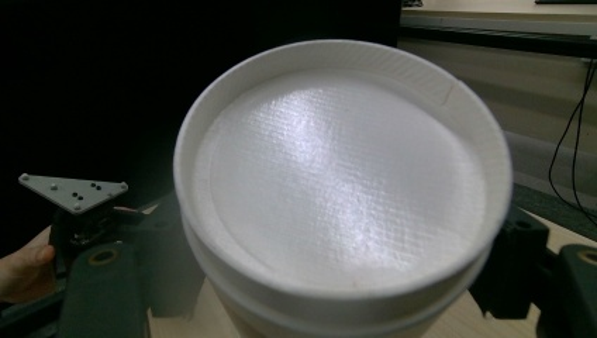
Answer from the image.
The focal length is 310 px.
(1) What distance separates point (x=517, y=33) from the camera?
Solution: 1.15 m
(2) Give me the depth of point (x=565, y=140).
Solution: 1.26 m
(3) From where the camera is, is point (x=503, y=100) the more distant one compared to point (x=472, y=317)? (Y/N)
Solution: Y
(4) How far off is point (x=483, y=35) from whoever took this picture?
Solution: 1.21 m
(5) How far off is point (x=582, y=57) from whoever took this picture?
Solution: 1.03 m
(6) Tell me the distance from the viewpoint to point (x=577, y=133).
Solution: 1.22 m
(7) If you measured straight from point (x=582, y=57) to point (x=517, y=33) with a ruler, what would you get?
Solution: 0.22 m
(8) Point (x=565, y=140) is how far from point (x=577, y=133)?
Solution: 0.05 m
